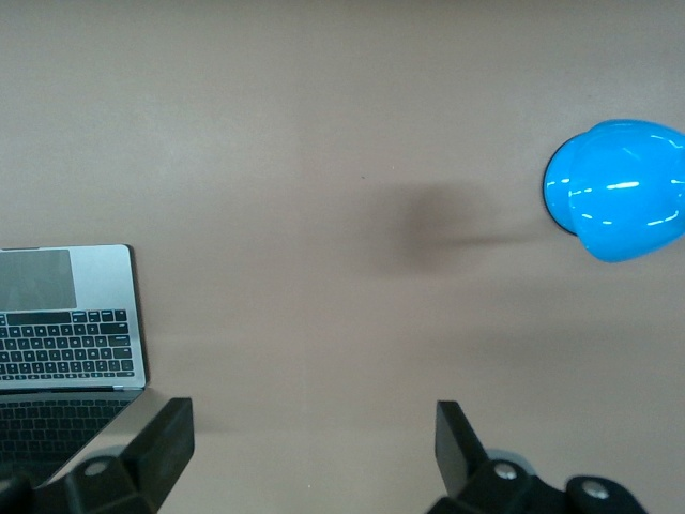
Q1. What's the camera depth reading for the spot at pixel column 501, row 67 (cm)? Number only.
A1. 53.6

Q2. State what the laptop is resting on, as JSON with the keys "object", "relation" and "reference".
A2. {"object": "laptop", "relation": "on", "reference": "plain beige surface"}

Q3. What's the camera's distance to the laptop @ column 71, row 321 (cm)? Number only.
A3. 58.7

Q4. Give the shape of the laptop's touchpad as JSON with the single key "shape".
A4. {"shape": "rectangular"}

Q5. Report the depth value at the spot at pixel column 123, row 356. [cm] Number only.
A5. 59.3

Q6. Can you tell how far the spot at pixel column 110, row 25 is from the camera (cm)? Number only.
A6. 53.7

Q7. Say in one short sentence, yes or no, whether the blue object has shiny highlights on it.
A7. Yes, the blue object has bright, shiny highlights.

